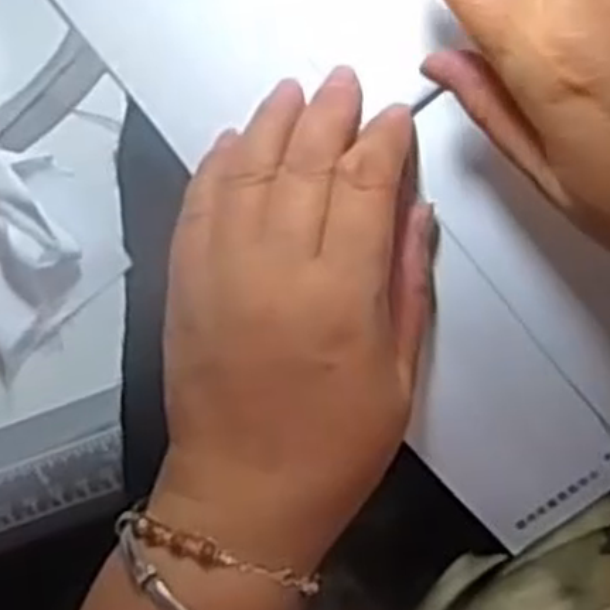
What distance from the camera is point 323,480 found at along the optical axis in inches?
12.82

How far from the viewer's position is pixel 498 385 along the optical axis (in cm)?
36.8

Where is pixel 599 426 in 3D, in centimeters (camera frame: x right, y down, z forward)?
(10.5, 4.4, 36.8)

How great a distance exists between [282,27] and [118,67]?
6.3 centimetres

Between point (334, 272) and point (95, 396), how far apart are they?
0.11m

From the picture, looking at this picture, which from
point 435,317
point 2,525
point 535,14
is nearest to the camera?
point 535,14

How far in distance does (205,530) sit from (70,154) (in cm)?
14.9

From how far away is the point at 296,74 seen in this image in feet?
1.20

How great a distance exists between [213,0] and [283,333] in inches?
5.40

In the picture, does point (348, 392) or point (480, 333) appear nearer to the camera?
point (348, 392)

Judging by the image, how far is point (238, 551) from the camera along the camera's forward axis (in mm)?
328

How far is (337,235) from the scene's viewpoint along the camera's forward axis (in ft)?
1.04

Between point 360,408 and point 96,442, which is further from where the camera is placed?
point 96,442

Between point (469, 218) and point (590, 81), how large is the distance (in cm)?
9.9

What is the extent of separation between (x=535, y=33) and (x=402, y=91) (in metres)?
0.09

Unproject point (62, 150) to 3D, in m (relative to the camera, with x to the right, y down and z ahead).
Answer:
(-0.088, -0.057, 0.391)

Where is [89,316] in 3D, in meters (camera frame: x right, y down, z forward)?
(-0.076, 0.004, 0.385)

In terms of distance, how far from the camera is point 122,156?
0.39 metres

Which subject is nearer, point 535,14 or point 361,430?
point 535,14

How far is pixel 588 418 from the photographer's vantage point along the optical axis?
36.8 cm

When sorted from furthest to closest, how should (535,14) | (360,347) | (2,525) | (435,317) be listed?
(2,525), (435,317), (360,347), (535,14)

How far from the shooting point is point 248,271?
320mm

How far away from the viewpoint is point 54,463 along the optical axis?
1.279 feet
